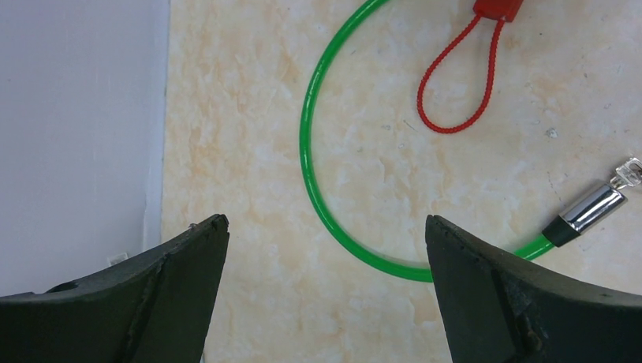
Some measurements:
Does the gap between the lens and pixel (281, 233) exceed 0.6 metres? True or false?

False

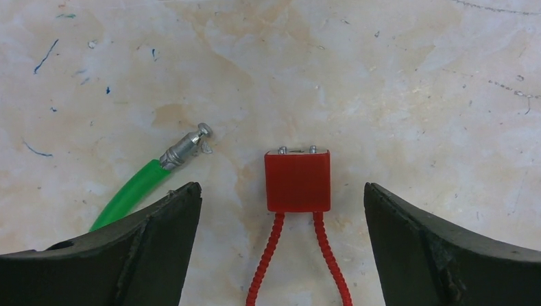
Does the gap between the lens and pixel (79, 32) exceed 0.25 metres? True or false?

False

